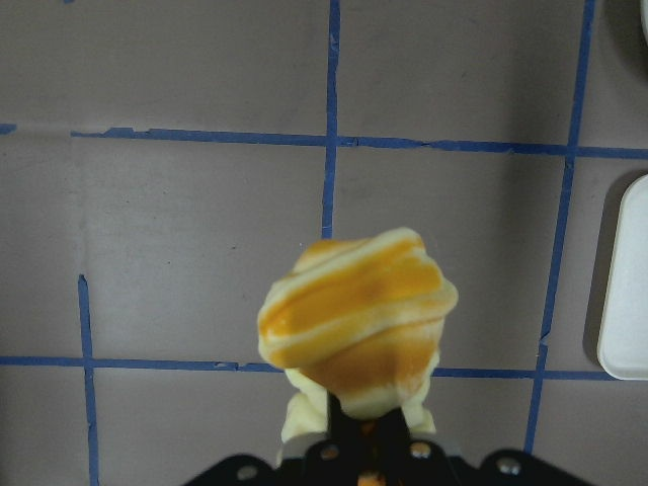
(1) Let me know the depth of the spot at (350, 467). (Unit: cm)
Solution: ~10.9 cm.
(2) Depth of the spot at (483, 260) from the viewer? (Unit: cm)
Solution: ~48.6 cm.
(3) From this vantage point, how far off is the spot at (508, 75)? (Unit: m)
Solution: ~0.447 m.
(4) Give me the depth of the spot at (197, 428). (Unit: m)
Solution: ~0.519 m.
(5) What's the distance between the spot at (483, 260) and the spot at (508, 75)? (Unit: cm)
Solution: ~18.2 cm.
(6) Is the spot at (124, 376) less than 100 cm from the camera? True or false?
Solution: True.
